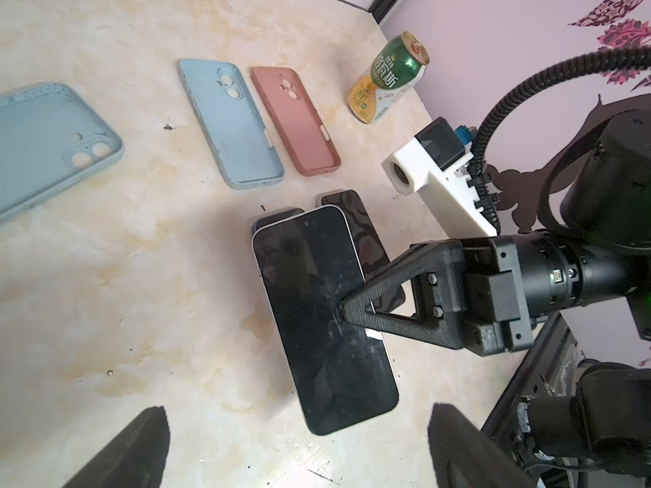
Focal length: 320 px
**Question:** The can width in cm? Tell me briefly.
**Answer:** About 6.0 cm across.

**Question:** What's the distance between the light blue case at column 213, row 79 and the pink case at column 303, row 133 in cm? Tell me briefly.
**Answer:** About 12.2 cm.

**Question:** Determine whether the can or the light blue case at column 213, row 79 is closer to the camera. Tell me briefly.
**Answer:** The light blue case, by the look of it.

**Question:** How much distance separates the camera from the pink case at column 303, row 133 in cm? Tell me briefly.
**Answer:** 41.7 cm, roughly.

